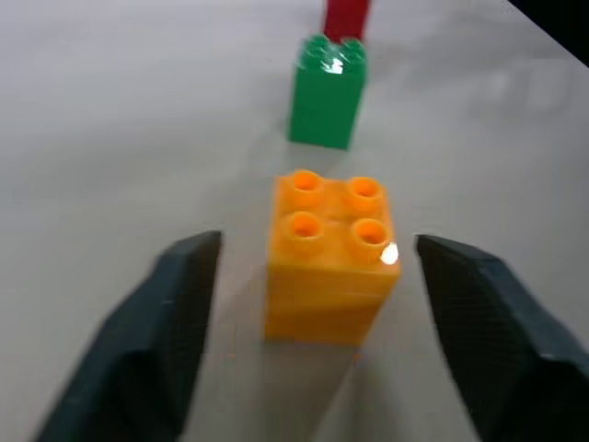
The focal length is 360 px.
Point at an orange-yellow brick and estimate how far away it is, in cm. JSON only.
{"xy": [332, 269], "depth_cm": 8.9}
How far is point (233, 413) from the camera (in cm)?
9.7
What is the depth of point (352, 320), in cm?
10.3
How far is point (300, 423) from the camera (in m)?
0.098
